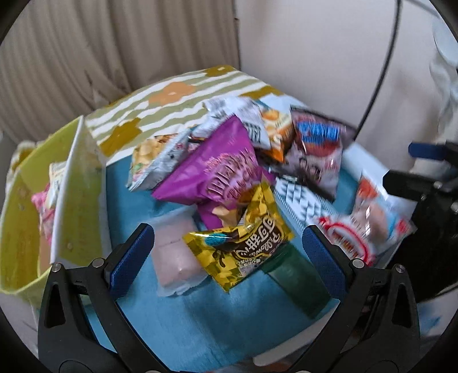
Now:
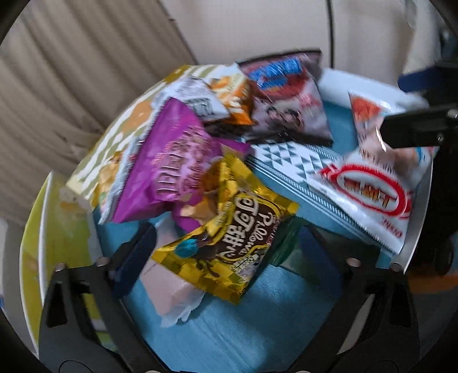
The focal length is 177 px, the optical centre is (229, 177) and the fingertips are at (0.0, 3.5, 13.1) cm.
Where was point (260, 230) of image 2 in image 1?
[269, 244]
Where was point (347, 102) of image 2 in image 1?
[357, 176]
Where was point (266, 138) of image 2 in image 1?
[287, 175]
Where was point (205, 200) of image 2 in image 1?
[236, 208]
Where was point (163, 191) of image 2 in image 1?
[212, 191]
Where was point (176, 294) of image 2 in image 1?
[184, 271]
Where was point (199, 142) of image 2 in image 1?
[249, 165]
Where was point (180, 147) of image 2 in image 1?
[234, 163]
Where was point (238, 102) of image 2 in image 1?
[280, 140]
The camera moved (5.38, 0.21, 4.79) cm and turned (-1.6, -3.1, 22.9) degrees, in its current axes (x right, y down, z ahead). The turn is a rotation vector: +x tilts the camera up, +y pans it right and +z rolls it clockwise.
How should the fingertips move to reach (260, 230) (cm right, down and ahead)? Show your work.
Match in image 1: (269, 244)
Lens distortion: too large to triangulate
Depth by eye: about 13.5 cm
Right of the camera: about 2.5 cm
Down from the camera: about 4.2 cm
Offset = (right, down, depth) - fingertips = (2.5, 4.2, 13.5) - (0.0, 3.5, 13.1) = (2.5, 0.7, 0.4) cm
Would the fingertips close on that exact spot? maybe
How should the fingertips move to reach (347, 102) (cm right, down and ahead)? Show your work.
Match in image 1: (357, 176)
Lens distortion: too large to triangulate
Depth by eye: about 18.2 cm
Right of the camera: about 15.8 cm
Down from the camera: about -10.0 cm
Offset = (right, down, depth) - fingertips = (15.8, -10.0, 18.2) - (0.0, 3.5, 13.1) = (15.8, -13.5, 5.1) cm
Would the fingertips close on that exact spot? no
